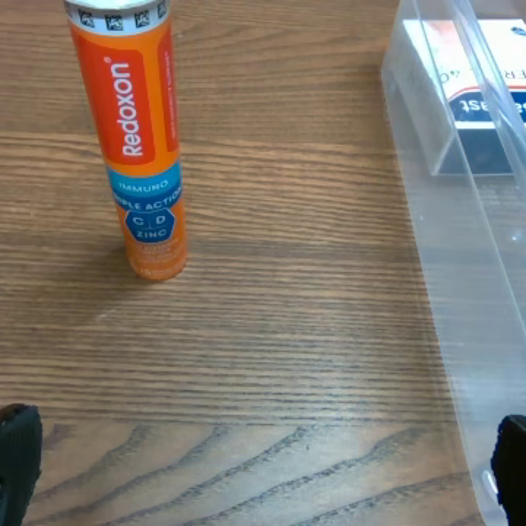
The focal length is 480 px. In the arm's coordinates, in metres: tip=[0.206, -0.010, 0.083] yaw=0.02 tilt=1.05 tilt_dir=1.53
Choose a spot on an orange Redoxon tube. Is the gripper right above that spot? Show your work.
Orange Redoxon tube: at (120, 28)
Going straight down, the gripper lands at: (237, 498)
Gap right in the image ≈ -0.039 m
Gap up in the image ≈ 0.091 m
Image right, in the arm's axes = (cos(yaw), sin(yaw)) = (cos(0.02), sin(0.02)) = (1.000, 0.020)
Image up, in the arm's axes = (-sin(yaw), cos(yaw)) = (-0.020, 1.000)
Move = gap right · image right + gap up · image up = -0.039 · (1.000, 0.020) + 0.091 · (-0.020, 1.000) = (-0.041, 0.090) m
Goal = tip + move = (0.206, -0.010) + (-0.041, 0.090) = (0.165, 0.080) m
Distance to move = √((-0.041)² + 0.090²) = 0.099 m
Lined up (within 0.02 m)? 0.099 ≥ 0.02, so no
